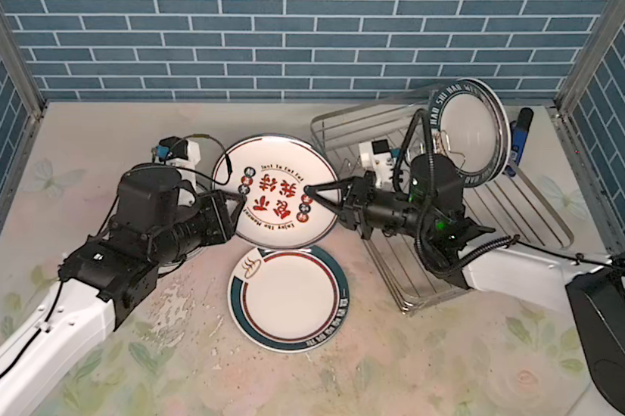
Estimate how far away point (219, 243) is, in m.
0.706
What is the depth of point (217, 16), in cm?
109.7
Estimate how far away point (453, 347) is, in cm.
89.4
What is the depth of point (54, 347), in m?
0.492
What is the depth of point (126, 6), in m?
1.083
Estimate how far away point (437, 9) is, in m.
1.086
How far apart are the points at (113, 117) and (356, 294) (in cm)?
65.0
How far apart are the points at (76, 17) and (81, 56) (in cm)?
9.6
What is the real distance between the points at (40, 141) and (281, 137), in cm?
58.8
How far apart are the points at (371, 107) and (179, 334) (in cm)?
54.3
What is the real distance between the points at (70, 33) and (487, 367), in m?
0.986
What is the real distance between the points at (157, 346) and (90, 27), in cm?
63.6
